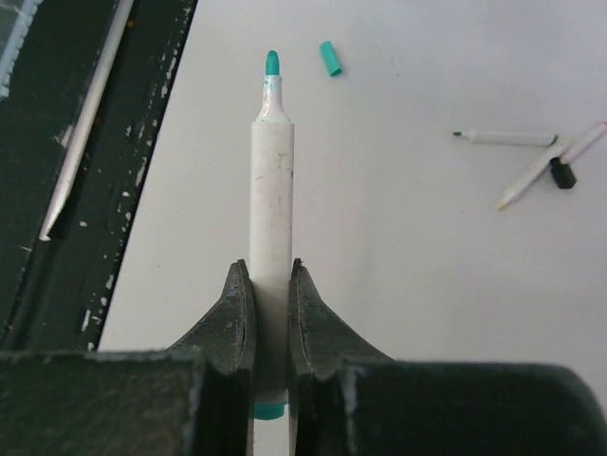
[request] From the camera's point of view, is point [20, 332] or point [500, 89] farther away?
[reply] Point [500, 89] is deeper.
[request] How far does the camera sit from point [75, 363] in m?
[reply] 0.033 m or so.
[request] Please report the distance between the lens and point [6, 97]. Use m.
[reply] I'd estimate 0.301 m.
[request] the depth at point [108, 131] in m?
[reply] Its depth is about 0.318 m.
